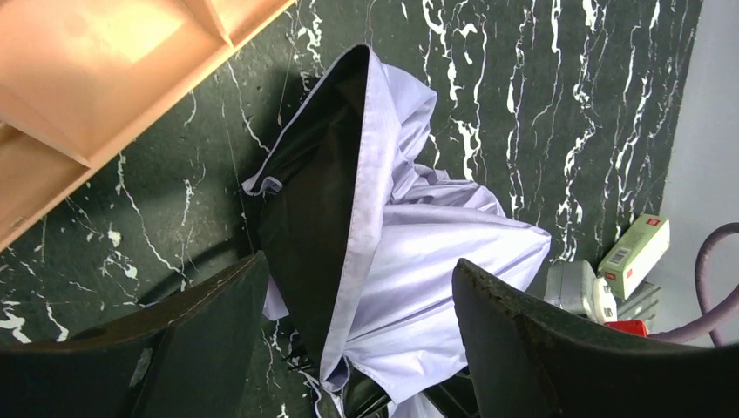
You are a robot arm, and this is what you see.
| distance camera to the fabric near (427, 221) | 202 mm. |
| the fabric near (427, 221) side relative to gripper (left/right) | Right. |
